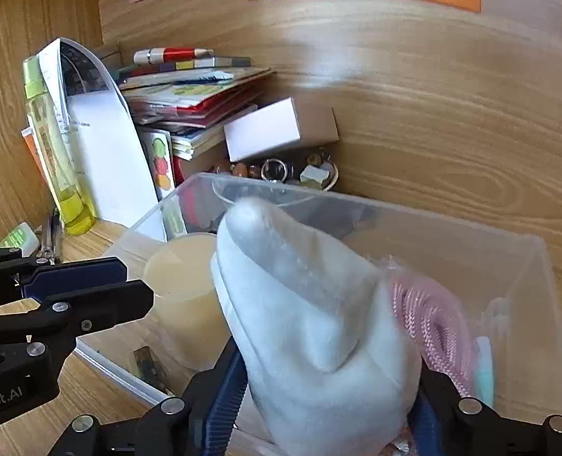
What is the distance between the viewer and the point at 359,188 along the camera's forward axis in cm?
30.3

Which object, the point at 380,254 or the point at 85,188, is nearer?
the point at 380,254

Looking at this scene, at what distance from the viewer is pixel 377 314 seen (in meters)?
0.075

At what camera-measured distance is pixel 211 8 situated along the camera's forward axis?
27.2 centimetres

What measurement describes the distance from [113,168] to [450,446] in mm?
325

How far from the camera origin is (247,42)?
0.279m

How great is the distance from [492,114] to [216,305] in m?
0.243

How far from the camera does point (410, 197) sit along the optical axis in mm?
280

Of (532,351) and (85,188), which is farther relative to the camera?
(85,188)

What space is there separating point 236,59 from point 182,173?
0.392 feet

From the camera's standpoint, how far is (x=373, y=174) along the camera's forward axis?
0.289m

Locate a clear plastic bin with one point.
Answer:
(525, 254)

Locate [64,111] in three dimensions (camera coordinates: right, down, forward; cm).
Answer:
(-23.8, -13.3, 27.4)

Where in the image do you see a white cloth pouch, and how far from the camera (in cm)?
[318, 336], 7.3 cm

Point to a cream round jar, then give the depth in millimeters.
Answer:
[178, 285], 157 millimeters

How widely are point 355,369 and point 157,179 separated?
247 mm

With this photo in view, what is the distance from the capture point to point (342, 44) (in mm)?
239

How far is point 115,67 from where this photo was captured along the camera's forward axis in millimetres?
351

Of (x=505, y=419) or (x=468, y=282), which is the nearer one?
(x=505, y=419)

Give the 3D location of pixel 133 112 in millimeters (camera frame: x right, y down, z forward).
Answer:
(-128, -101, 241)
